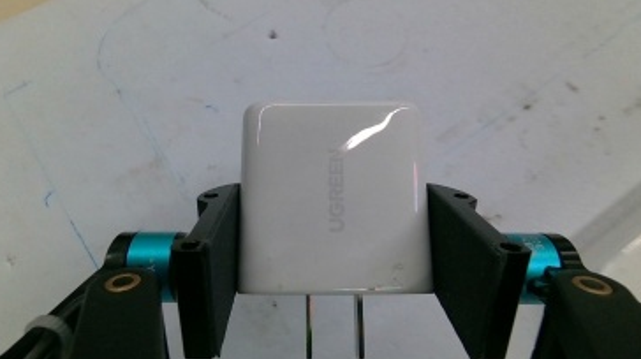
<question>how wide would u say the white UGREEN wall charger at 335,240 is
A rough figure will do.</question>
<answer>0.05 metres.</answer>
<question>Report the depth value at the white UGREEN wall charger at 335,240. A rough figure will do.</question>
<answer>0.10 metres.</answer>
